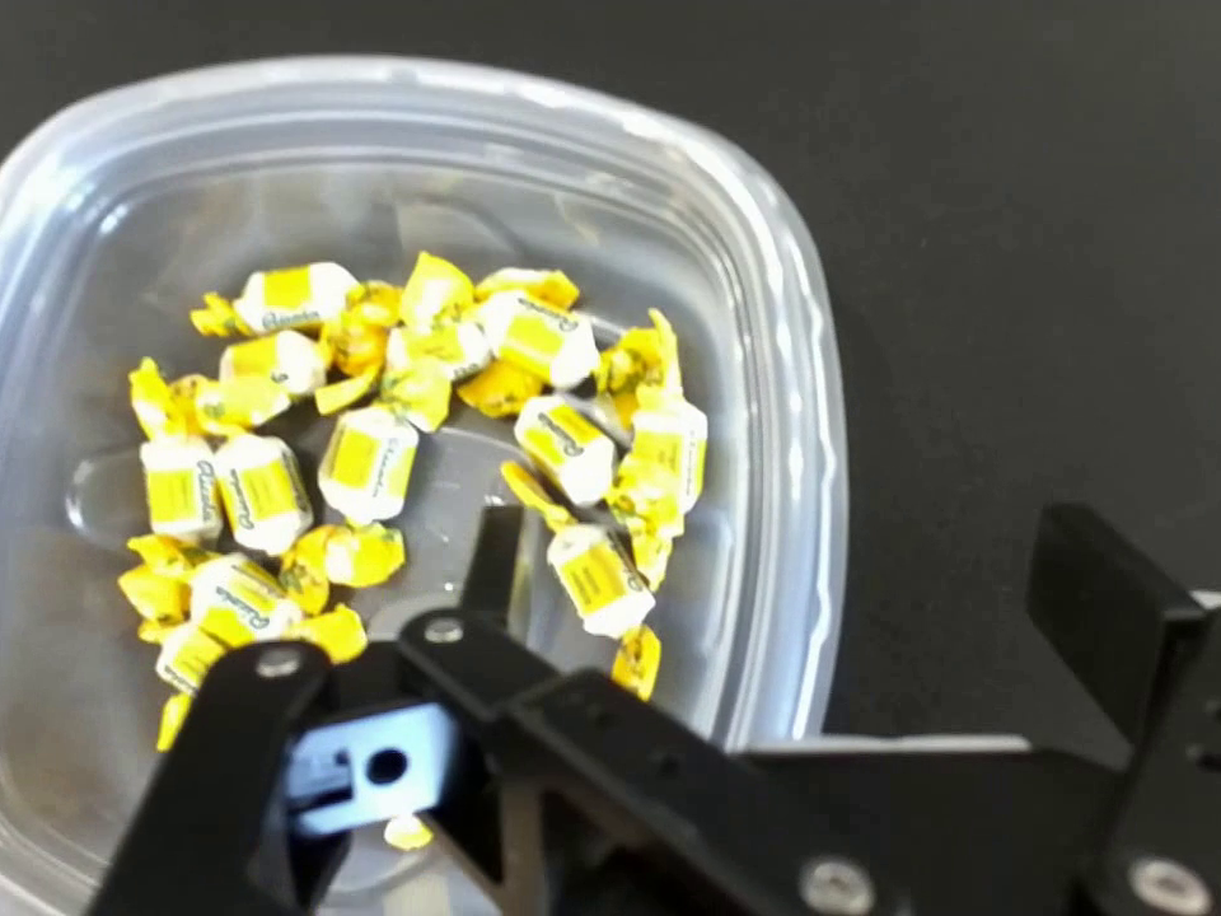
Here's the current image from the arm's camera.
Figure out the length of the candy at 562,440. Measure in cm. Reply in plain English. The object referred to as the candy at 562,440 is roughly 2.5 centimetres long.
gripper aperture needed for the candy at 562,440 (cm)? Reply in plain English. The real width of the candy at 562,440 is roughly 1.4 centimetres.
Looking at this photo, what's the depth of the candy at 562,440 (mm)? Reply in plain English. From where the picture was taken, the candy at 562,440 is about 192 millimetres away.
